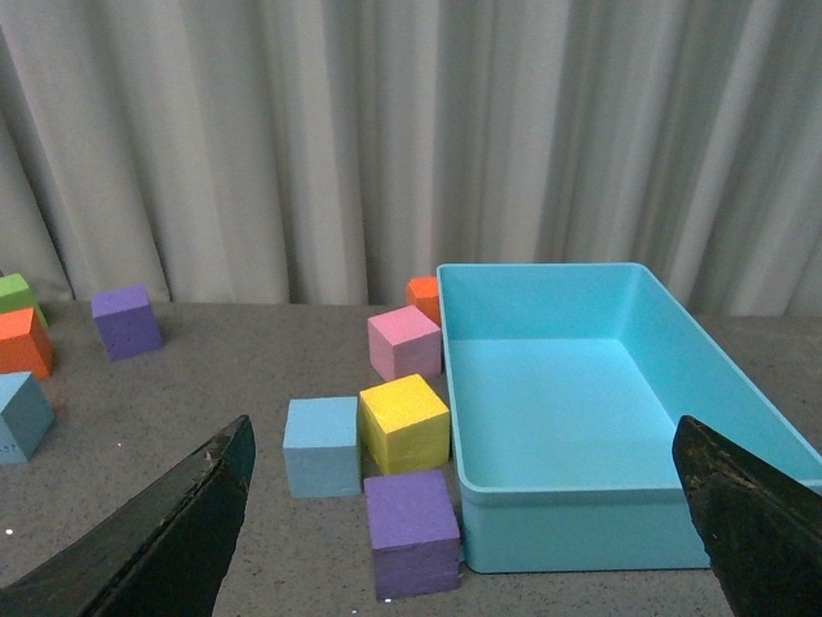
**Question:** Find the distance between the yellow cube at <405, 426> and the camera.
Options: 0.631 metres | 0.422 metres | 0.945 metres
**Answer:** 0.422 metres

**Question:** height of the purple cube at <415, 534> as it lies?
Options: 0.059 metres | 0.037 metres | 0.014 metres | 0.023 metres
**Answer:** 0.059 metres

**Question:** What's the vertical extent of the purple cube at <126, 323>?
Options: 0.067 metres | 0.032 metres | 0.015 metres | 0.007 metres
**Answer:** 0.067 metres

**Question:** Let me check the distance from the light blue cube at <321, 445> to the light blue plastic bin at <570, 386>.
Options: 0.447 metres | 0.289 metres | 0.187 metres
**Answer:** 0.289 metres

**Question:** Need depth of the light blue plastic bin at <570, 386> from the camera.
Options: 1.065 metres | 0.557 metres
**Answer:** 0.557 metres

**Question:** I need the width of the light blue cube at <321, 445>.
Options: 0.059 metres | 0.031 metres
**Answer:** 0.059 metres

